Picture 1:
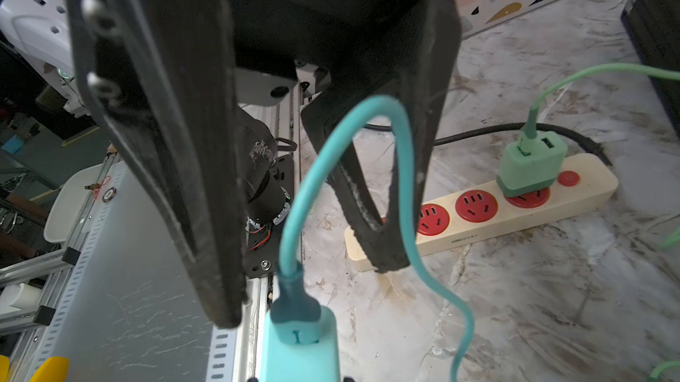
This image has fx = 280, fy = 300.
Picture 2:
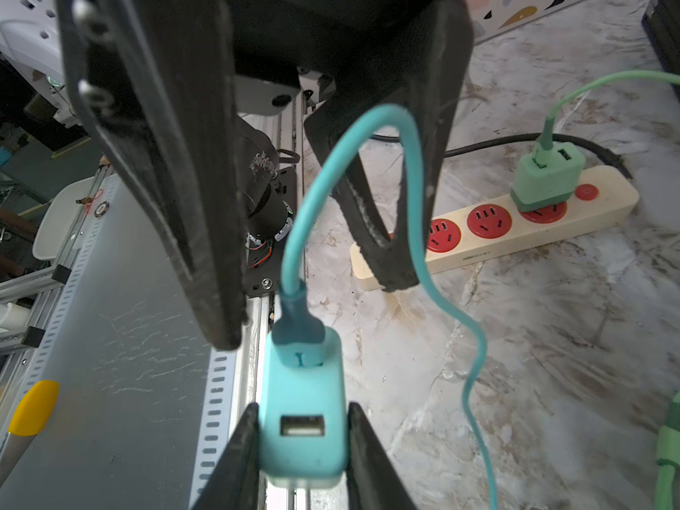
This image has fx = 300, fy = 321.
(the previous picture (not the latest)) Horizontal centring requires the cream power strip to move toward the left.
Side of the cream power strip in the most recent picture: right.
